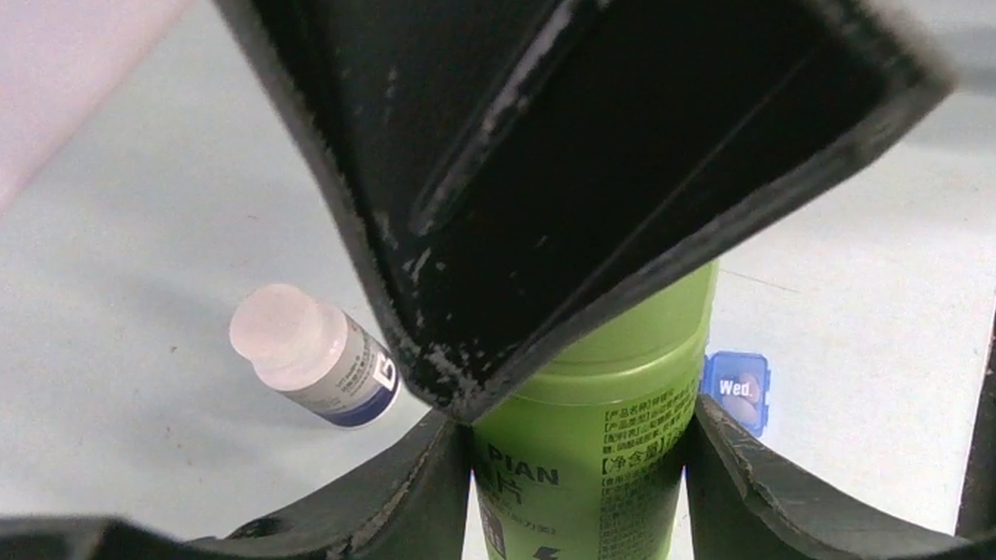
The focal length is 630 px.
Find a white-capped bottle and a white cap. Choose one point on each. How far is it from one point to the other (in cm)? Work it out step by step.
White-capped bottle: pixel (318, 359), depth: about 29.7 cm
White cap: pixel (279, 337), depth: about 28.5 cm
Gap in the image plane: about 1.6 cm
Depth gap = 29.7 - 28.5 = 1.2 cm
Total distance = sqrt(gap in the image plane^2 + depth gap^2) = sqrt(1.6^2 + 1.2^2) = 2.0 cm
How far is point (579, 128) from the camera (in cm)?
6.0
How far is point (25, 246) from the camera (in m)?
0.478
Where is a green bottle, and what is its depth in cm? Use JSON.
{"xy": [578, 465], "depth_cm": 11.2}
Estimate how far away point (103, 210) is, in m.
0.480
